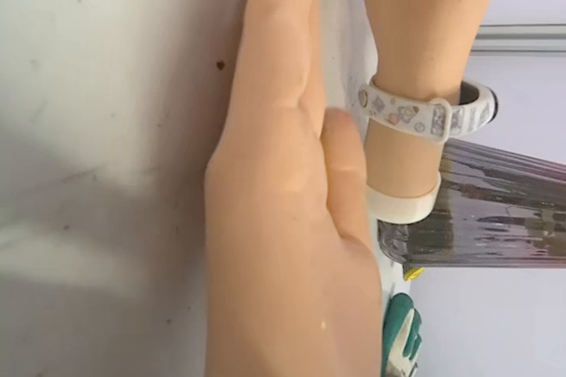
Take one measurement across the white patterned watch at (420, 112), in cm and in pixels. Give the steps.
True size ≈ 6.3 cm
Endpoints: (364, 112), (496, 112)
Size in the image = 496 − 364 = 132 px
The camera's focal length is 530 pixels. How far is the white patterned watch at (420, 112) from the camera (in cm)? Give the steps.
Depth = focal length × true size / size in the image = 530 × 6.3 / 132 = 25.3 cm
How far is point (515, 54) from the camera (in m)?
0.780
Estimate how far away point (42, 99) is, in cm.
9.0
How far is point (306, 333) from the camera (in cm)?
11.1
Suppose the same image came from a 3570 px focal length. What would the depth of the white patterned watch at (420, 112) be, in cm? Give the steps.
Depth = focal length × true size / size in the image = 3570 × 6.3 / 132 = 170.4 cm
